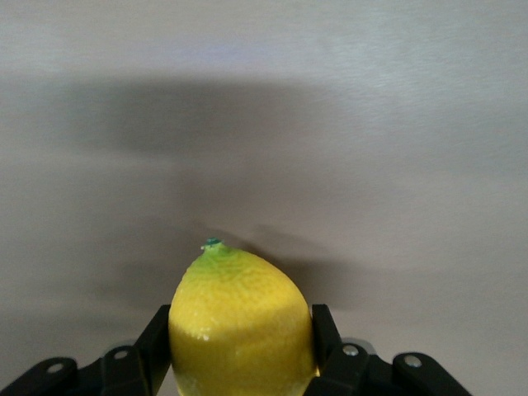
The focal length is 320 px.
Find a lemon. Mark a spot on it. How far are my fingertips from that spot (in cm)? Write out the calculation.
Where the fingertips would meet: at (245, 315), depth ≈ 16.4 cm
Lemon: at (241, 337), depth ≈ 11.4 cm
Forward = object depth - fingertip depth = 11.4 - 16.4 = -5.0 cm
Right of the fingertips ≈ 0.2 cm
Down from the fingertips ≈ -1.0 cm
Total distance = √(forward² + right² + down²) = √((-5.0)² + 0.2² + (-1.0)²) = 5.1 cm
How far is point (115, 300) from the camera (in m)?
0.173
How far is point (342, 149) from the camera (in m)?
0.144
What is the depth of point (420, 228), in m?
0.155
